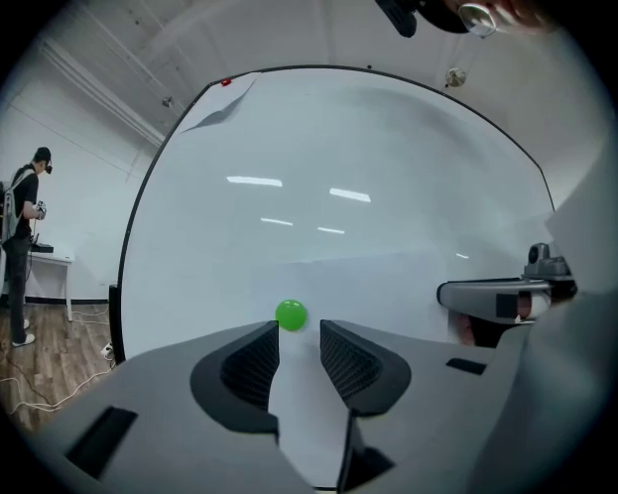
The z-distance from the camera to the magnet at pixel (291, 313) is 14 cm.
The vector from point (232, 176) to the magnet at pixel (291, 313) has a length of 18 cm.
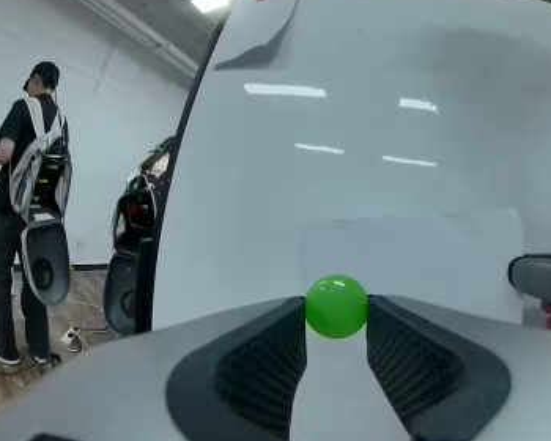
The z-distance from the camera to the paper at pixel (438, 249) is 15 cm.
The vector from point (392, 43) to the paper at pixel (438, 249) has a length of 31 cm.
